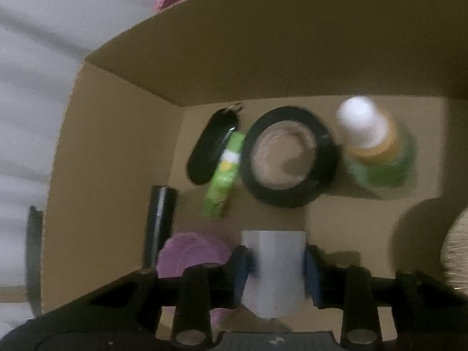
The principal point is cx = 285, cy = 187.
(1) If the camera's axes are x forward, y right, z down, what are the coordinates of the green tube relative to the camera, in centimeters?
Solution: [22.0, -4.1, -0.3]
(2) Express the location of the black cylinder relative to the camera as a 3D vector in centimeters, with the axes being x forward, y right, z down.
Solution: [24.2, -10.5, 3.5]
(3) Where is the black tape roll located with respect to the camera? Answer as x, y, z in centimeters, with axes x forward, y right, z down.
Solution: [19.5, 0.9, -1.3]
